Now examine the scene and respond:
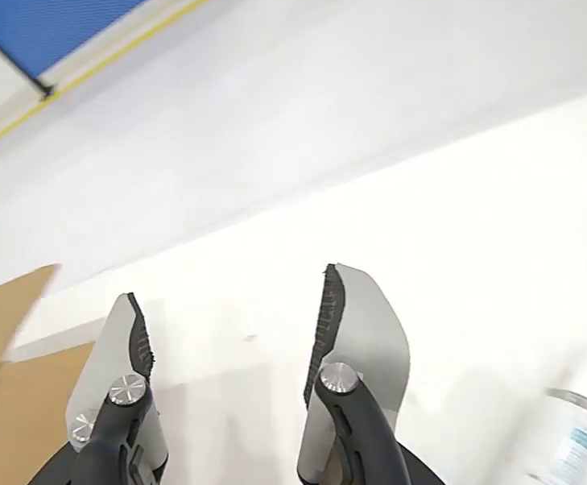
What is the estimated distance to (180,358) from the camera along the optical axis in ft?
1.319

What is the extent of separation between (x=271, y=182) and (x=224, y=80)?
2.487 ft

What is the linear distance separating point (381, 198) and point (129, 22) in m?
2.821

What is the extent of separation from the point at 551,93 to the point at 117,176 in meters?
1.786

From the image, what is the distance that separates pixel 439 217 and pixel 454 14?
1.462 metres

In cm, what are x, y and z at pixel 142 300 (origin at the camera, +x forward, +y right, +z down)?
(46.2, -19.2, 7.3)

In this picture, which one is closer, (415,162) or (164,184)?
(415,162)

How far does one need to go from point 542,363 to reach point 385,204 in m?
0.197

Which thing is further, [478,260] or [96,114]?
[96,114]

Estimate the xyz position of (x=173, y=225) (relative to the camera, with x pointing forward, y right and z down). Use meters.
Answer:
(1.550, -0.504, -0.063)

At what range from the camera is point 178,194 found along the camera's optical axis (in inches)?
64.31

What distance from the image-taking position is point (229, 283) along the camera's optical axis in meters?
0.425

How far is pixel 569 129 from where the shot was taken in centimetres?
36.6

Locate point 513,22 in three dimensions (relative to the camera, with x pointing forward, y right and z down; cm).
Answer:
(137.6, 72.6, -73.4)

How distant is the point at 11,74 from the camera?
8.536ft

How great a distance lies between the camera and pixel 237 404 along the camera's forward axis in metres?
0.351

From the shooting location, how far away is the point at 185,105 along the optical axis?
1954mm

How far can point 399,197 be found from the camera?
1.310 feet

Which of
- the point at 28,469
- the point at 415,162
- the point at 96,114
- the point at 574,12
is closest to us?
the point at 28,469

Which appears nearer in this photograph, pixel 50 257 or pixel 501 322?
pixel 501 322

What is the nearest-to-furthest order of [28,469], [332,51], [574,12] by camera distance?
[28,469] < [574,12] < [332,51]

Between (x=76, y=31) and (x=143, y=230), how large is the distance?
5.748 ft

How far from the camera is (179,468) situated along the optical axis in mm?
339
